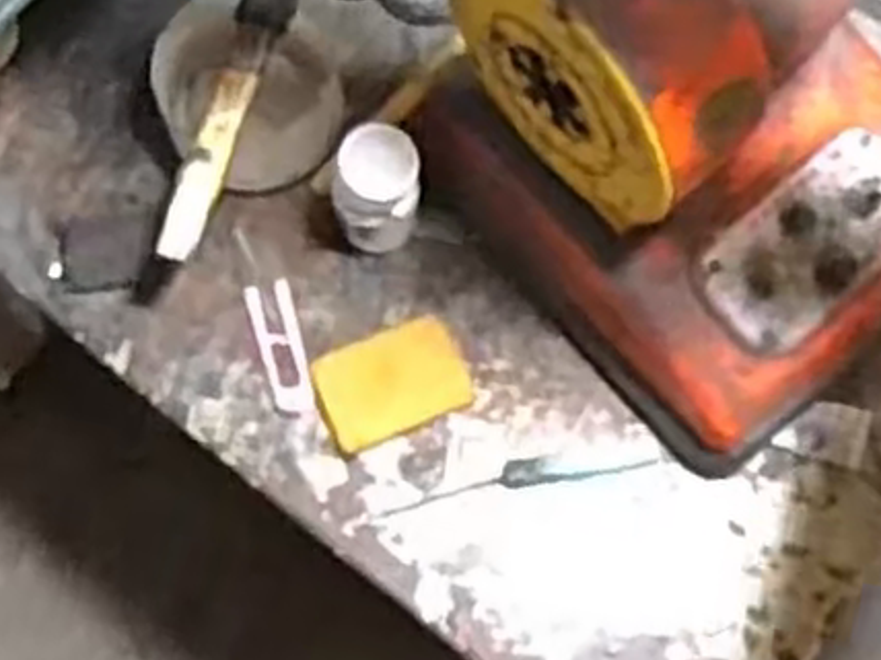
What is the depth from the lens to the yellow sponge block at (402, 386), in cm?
70.3
